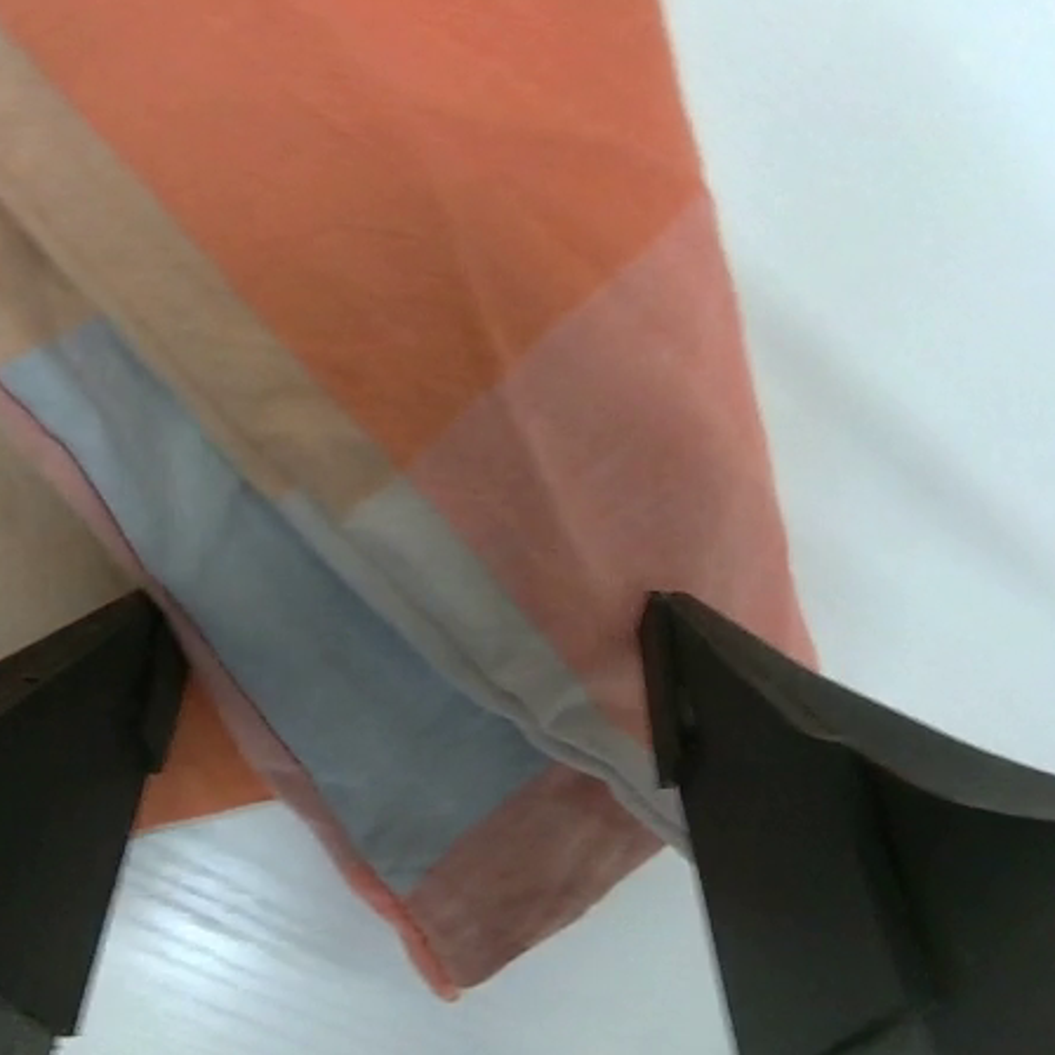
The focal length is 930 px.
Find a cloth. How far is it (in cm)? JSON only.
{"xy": [314, 239], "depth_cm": 13.1}
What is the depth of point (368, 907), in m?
0.174
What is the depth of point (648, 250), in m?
0.147
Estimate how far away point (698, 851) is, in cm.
12.5
